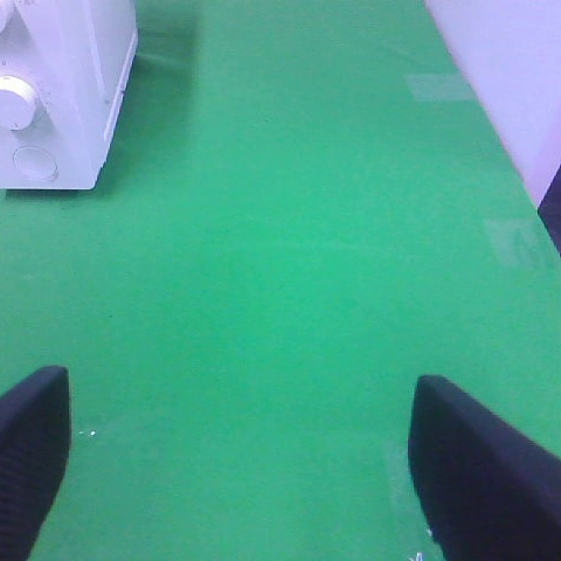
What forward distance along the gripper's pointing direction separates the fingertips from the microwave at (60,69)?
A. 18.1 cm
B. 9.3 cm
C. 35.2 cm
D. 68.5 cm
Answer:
C
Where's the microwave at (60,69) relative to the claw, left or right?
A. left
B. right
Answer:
A
